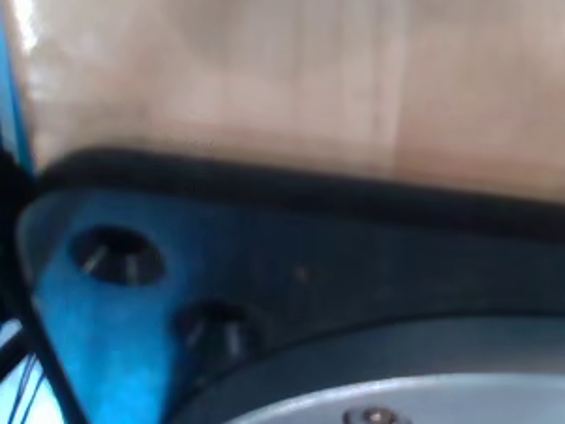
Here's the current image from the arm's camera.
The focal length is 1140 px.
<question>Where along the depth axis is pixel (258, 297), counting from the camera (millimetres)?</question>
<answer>141mm</answer>
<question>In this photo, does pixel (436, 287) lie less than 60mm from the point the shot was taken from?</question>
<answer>no</answer>
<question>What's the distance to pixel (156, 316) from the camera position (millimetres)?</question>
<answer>147mm</answer>
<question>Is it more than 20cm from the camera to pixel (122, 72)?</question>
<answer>no</answer>
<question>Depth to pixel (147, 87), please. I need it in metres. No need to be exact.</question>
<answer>0.12m</answer>
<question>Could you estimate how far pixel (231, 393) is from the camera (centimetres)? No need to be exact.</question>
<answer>14cm</answer>
